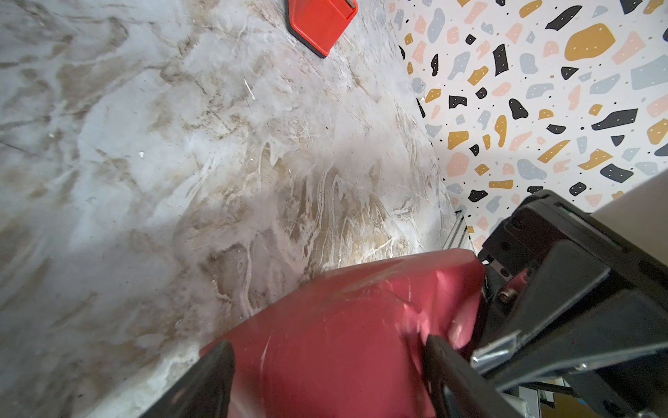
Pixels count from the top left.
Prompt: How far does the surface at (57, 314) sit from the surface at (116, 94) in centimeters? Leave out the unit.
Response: 11.7

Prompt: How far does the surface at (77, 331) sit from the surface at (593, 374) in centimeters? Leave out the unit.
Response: 25.8

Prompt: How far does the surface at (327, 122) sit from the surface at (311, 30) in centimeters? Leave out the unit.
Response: 9.6

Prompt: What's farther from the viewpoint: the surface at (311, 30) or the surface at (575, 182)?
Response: surface at (575, 182)

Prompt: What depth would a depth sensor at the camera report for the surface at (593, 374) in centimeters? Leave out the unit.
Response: 11.9

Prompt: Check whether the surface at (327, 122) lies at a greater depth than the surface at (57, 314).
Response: yes

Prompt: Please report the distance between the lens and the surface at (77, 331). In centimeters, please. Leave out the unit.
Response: 11.2

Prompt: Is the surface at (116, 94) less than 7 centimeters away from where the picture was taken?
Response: no

